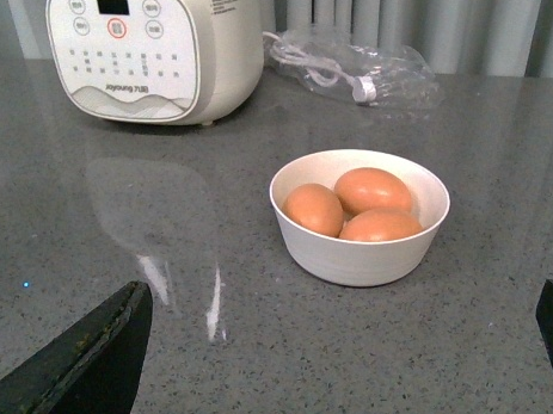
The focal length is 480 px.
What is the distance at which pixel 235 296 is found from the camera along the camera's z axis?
0.299 metres

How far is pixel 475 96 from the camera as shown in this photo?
60.5 centimetres

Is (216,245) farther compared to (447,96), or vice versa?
(447,96)

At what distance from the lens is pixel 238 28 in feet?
1.546

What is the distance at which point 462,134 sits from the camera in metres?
0.503

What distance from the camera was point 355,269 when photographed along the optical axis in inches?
11.20

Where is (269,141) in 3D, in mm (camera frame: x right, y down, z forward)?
(-7, -68, 492)

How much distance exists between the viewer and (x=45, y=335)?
0.904 ft

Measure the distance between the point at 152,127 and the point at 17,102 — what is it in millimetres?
211

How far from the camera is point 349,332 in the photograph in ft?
0.891

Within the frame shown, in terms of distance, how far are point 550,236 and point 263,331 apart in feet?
0.744

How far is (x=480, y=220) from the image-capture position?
363 mm

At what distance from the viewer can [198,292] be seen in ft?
0.993

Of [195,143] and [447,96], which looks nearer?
[195,143]

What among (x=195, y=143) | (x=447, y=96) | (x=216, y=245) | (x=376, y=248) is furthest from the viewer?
(x=447, y=96)

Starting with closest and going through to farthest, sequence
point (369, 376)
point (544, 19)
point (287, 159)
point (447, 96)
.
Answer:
point (369, 376), point (287, 159), point (447, 96), point (544, 19)

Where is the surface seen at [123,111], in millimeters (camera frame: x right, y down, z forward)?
(-152, -96, 478)

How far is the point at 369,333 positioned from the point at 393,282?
1.87 inches

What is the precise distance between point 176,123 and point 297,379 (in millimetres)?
316

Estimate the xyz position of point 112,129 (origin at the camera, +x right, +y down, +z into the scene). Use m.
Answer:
(-0.178, -0.085, 0.523)

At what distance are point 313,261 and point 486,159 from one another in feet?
0.830

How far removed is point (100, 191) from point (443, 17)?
0.525 meters

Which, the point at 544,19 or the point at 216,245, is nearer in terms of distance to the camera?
the point at 216,245
